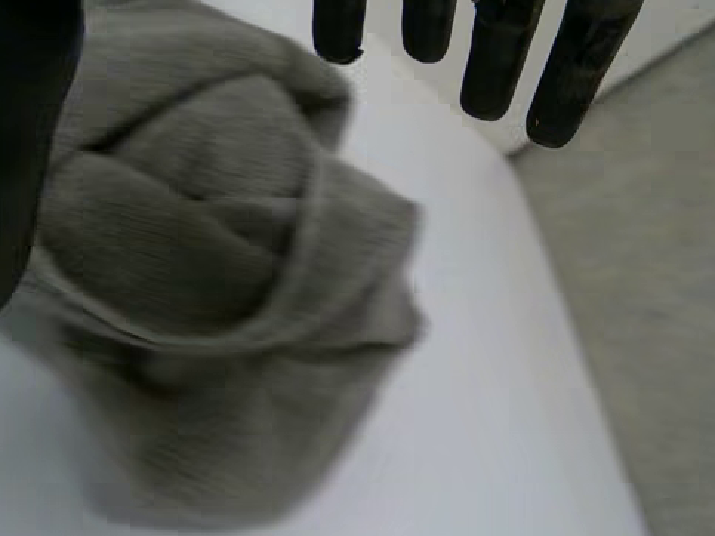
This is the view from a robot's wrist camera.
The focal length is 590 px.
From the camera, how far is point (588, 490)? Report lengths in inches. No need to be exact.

About 24 inches.

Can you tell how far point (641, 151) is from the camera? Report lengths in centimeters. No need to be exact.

About 82 centimeters from the camera.

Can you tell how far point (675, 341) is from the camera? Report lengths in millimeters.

About 689 millimeters.

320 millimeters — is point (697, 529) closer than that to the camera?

Nope.

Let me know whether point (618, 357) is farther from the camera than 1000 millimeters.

Nope.

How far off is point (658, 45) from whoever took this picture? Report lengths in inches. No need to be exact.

Approximately 33 inches.

